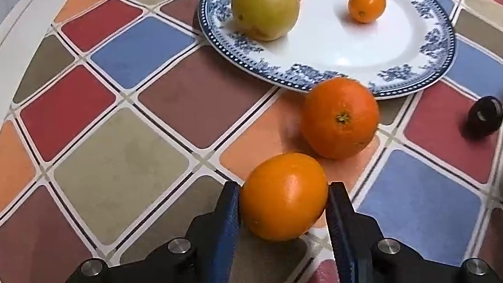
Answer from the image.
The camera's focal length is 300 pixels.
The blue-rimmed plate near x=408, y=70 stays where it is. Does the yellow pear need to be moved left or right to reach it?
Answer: right
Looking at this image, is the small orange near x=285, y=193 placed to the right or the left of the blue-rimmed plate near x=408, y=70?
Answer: left
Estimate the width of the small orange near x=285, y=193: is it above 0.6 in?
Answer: yep
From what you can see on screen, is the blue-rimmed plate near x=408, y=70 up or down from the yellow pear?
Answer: down
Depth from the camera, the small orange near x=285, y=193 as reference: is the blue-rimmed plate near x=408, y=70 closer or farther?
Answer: farther
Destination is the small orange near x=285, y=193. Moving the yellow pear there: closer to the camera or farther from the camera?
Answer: closer
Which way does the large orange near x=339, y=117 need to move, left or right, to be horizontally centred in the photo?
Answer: left
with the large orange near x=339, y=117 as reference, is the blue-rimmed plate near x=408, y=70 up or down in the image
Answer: up
